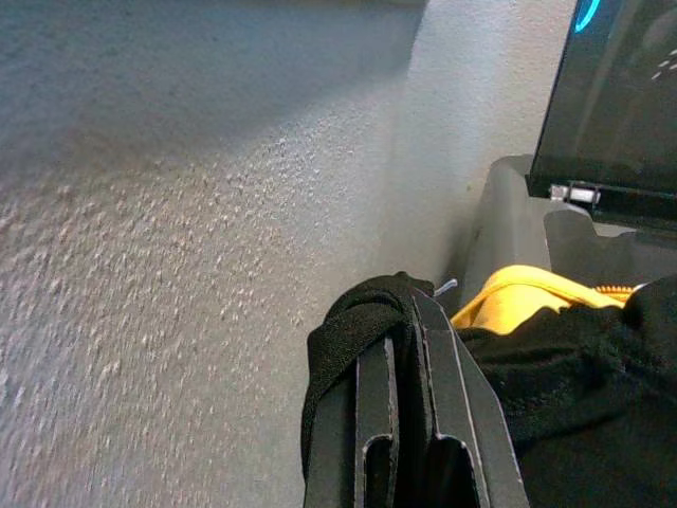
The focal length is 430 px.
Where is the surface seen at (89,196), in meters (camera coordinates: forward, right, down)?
(0.116, -0.068, -0.015)

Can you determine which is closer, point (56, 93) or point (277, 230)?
point (56, 93)

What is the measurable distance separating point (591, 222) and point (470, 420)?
0.41 metres

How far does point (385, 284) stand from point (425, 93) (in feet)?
1.50

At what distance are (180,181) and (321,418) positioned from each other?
10.9cm

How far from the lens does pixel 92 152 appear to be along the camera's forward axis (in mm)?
113

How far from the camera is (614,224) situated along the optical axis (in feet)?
1.34

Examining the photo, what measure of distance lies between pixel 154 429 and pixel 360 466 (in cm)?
13.3

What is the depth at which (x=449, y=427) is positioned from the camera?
0.07 meters

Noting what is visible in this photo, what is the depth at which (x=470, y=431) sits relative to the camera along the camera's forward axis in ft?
0.21

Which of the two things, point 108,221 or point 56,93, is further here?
point 108,221

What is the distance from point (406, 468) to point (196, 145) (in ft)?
0.42

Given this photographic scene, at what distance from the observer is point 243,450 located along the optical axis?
243 millimetres

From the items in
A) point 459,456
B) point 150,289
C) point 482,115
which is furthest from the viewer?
point 482,115

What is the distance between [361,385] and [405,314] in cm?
1.9

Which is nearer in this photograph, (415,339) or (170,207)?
(415,339)

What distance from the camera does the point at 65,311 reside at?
117mm

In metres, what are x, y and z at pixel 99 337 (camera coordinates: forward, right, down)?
(0.130, -0.073, 0.026)

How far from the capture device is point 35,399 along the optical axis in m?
0.11

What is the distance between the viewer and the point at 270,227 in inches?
9.08

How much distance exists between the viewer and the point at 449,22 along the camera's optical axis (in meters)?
0.52

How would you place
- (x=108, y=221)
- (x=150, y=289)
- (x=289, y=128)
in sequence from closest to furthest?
(x=108, y=221), (x=150, y=289), (x=289, y=128)

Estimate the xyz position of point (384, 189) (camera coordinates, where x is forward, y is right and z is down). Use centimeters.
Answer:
(43.7, 4.5, -6.4)
